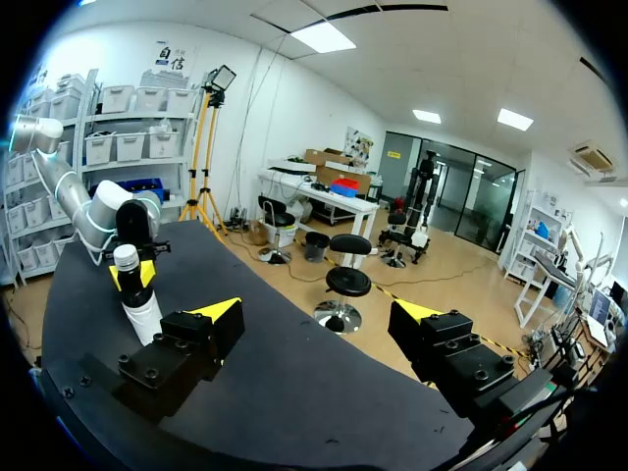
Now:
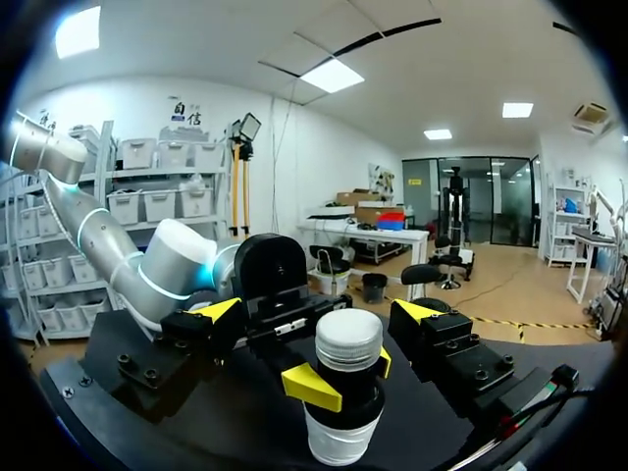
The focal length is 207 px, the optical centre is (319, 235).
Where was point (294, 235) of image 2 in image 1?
[255, 183]
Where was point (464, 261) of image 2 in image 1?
[415, 244]
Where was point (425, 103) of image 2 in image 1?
[418, 83]
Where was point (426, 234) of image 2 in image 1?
[375, 207]
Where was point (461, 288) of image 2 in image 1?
[406, 269]
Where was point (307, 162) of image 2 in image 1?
[282, 114]
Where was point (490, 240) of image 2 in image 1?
[454, 232]
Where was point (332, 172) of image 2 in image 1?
[306, 128]
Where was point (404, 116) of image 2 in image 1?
[395, 90]
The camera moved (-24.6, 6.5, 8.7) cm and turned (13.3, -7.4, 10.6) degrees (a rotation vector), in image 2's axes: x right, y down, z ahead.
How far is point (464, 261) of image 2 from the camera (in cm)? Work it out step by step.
Match in image 1: (415, 244)
Lens distortion: too large to triangulate
Estimated depth ≈ 223.6 cm
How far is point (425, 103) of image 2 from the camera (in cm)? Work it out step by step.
Match in image 1: (418, 83)
Lens distortion: too large to triangulate
Estimated depth ≈ 227.3 cm
